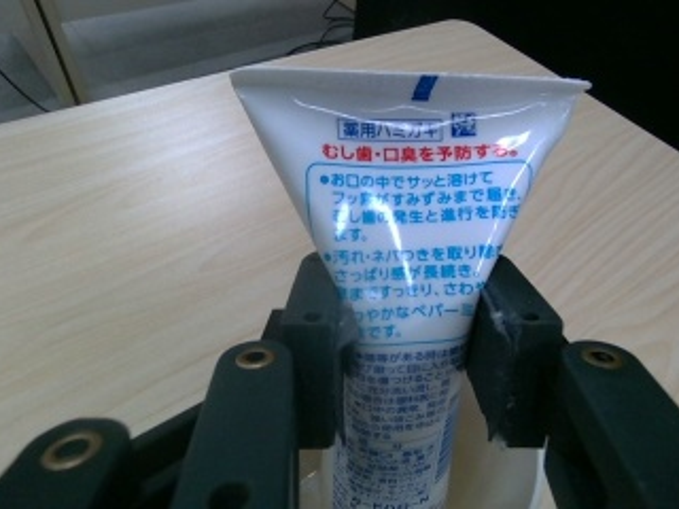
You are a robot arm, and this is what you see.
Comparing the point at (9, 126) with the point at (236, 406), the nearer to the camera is the point at (236, 406).
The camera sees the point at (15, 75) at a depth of 136.5 cm.
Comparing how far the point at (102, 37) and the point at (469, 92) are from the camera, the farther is the point at (102, 37).
